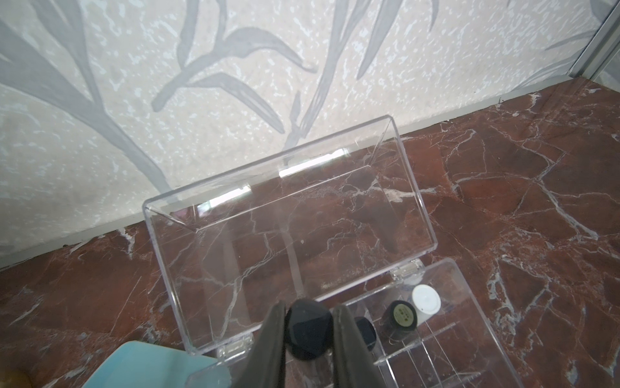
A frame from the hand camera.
Input: How far back from the lens is the spot at (x=447, y=373)?
Output: 18.4 cm.
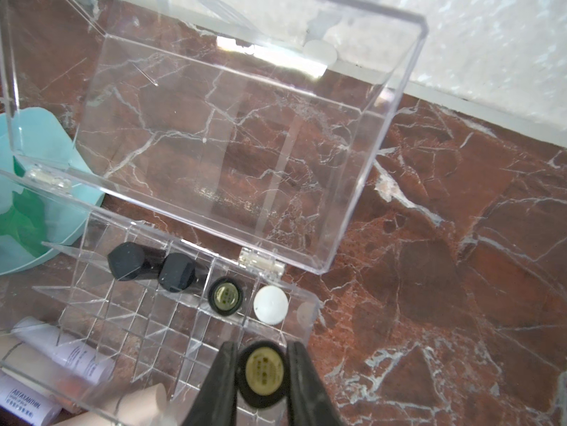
Input: How far back from the lens is the spot at (x=137, y=333)?
Output: 18.2 cm.
